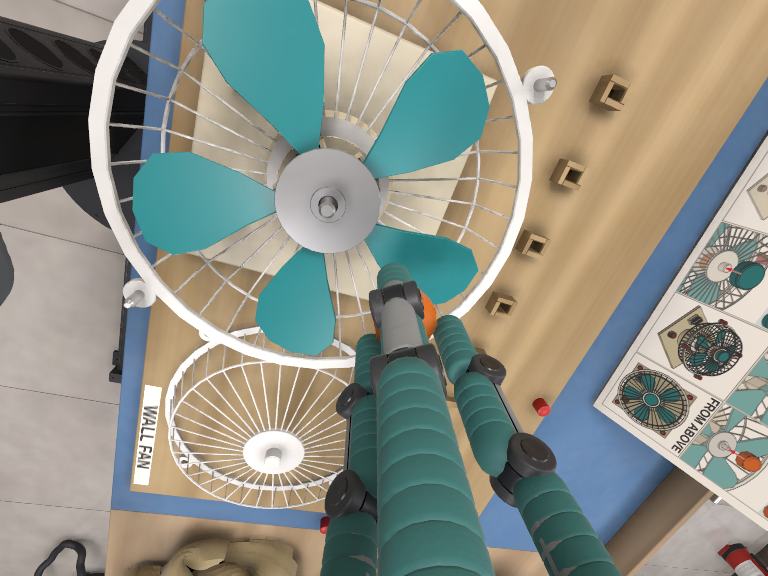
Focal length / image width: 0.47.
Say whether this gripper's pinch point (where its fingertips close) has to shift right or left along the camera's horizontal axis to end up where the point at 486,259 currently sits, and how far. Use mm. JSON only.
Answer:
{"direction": "right", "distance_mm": 90}

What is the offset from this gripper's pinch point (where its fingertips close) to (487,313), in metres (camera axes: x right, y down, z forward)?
(0.098, 0.006, 0.219)

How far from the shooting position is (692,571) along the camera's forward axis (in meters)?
2.463

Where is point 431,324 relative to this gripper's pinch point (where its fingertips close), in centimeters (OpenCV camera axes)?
(1.2, -0.3, 0.2)

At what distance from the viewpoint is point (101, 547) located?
1.727 meters

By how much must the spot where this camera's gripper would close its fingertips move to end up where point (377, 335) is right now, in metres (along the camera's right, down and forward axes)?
(-0.014, 0.003, 0.006)

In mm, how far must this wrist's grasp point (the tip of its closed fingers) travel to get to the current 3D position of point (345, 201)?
73

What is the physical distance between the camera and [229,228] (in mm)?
195

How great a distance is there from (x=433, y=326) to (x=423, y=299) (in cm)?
1.4

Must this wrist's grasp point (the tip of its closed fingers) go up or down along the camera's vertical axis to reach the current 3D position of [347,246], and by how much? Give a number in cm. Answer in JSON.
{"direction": "up", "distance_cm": 4.3}

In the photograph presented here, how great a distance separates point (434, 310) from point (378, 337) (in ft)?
0.099

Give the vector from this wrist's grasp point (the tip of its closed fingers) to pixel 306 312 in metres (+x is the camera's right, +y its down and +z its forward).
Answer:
(-0.057, -0.006, 0.049)

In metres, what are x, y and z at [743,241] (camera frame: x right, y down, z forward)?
(0.351, -0.045, 0.365)

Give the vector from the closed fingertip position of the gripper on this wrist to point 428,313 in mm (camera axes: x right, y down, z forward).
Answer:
(10, -9, -1)

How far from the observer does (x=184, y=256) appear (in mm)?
332

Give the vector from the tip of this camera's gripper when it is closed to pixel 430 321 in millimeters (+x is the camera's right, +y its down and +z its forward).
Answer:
(11, -5, 1)

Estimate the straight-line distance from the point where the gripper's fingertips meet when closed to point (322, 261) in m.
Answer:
0.067

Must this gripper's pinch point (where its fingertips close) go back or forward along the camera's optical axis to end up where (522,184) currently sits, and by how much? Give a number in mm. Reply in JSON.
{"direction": "forward", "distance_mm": 45}

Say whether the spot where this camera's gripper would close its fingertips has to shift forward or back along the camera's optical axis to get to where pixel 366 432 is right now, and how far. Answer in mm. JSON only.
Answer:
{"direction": "back", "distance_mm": 42}

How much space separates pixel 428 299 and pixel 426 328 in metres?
0.016
